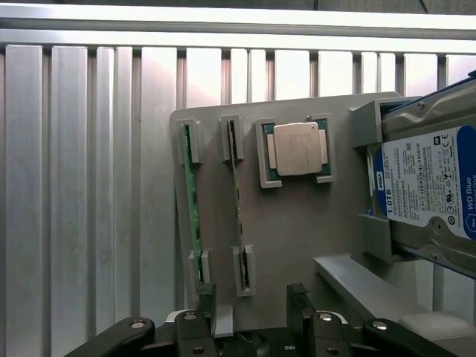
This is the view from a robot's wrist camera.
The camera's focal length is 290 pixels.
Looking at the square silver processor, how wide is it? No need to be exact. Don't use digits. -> thirty-eight millimetres
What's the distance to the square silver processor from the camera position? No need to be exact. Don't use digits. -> two hundred forty-four millimetres
